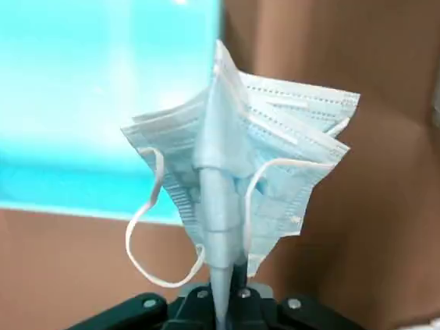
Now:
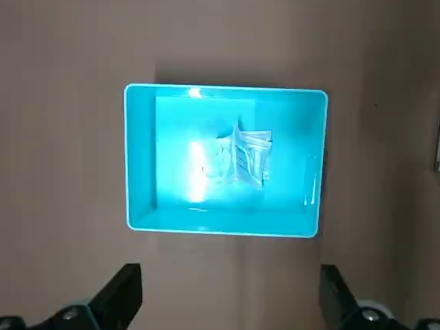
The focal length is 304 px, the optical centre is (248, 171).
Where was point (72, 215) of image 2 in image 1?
out of view
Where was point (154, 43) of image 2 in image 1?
out of view
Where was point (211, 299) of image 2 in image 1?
[80, 290]
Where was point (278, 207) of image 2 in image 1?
hidden
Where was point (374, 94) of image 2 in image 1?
out of view
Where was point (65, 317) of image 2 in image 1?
on the gripper
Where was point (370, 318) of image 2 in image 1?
on the gripper
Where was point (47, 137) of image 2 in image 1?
out of view
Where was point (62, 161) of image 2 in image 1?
out of view
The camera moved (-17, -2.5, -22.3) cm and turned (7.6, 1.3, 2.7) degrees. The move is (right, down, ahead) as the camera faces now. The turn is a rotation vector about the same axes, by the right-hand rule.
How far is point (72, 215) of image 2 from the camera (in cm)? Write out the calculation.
Match in image 1: out of view, so can't triangulate
Estimated depth ≈ 60.8 cm
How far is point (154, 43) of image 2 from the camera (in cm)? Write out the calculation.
Match in image 1: out of view, so can't triangulate
Estimated depth ≈ 55.7 cm
